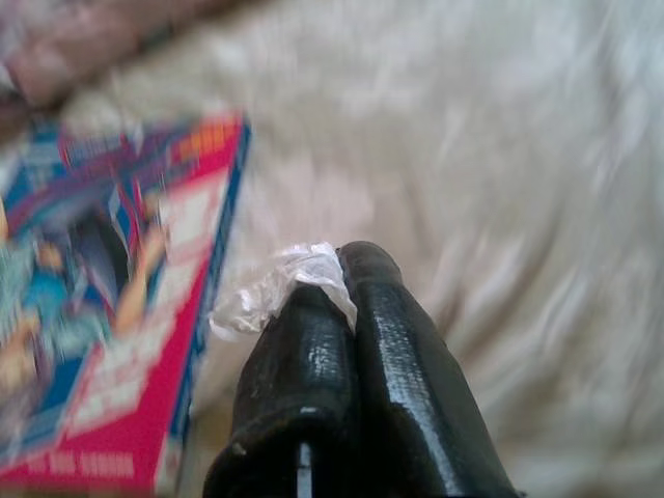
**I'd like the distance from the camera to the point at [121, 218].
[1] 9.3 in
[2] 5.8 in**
1

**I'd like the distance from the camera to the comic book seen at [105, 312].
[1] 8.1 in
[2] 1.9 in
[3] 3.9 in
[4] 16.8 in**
1

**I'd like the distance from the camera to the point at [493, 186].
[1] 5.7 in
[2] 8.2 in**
2

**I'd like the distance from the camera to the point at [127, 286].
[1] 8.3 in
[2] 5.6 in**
1

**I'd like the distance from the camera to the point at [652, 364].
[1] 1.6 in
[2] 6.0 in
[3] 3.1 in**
2

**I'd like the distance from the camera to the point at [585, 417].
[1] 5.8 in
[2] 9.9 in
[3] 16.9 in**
1

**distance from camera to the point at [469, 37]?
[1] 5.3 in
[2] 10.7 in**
2

